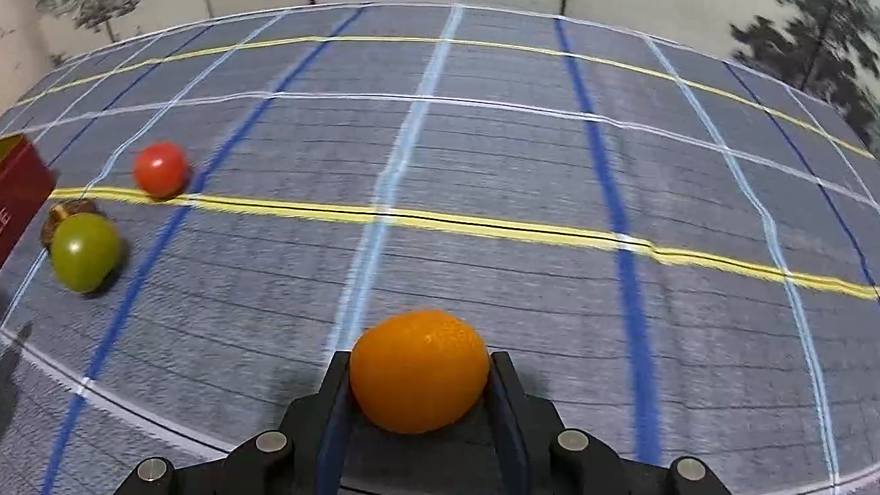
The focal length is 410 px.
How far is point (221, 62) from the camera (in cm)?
31.4
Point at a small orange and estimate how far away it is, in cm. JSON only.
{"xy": [420, 370], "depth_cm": 9.8}
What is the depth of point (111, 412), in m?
0.12
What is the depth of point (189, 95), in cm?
27.5
